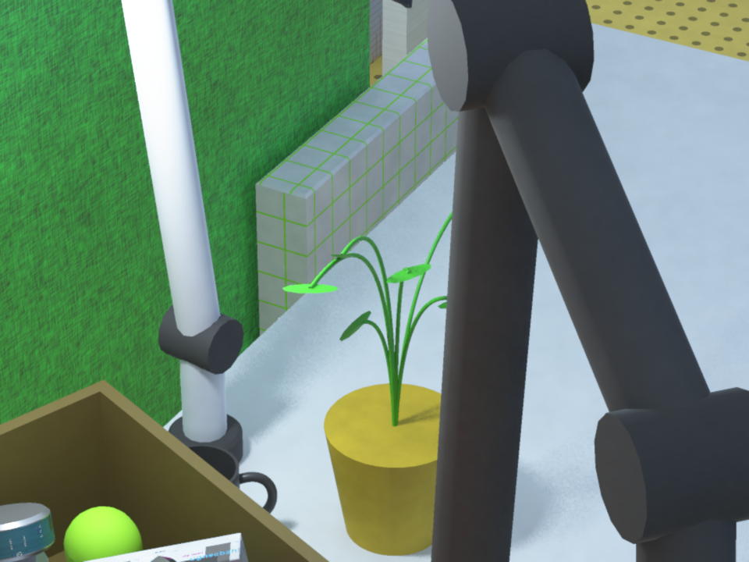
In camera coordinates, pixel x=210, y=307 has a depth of 237 cm.
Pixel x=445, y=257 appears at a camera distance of 282 cm.
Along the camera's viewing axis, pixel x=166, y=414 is 330 cm out.
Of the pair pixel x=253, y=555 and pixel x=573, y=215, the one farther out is pixel x=253, y=555.
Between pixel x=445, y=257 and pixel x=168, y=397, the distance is 63 cm.
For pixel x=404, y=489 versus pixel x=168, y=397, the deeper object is pixel x=168, y=397.
